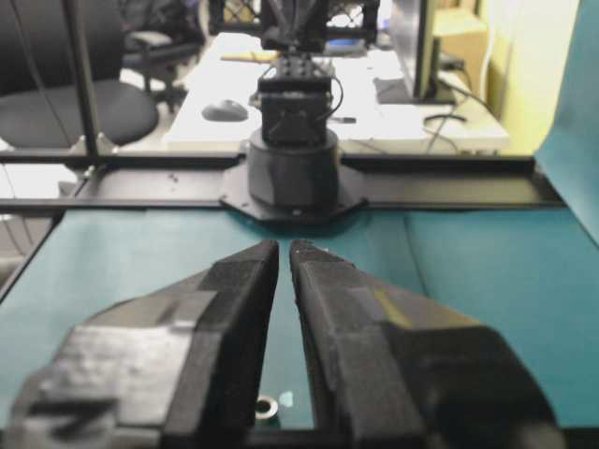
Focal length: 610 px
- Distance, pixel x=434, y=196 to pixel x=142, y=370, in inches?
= 32.1
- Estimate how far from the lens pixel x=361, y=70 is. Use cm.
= 147.6
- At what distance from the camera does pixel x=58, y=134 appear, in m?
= 1.576
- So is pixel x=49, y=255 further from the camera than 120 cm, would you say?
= no
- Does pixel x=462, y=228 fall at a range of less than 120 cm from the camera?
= yes
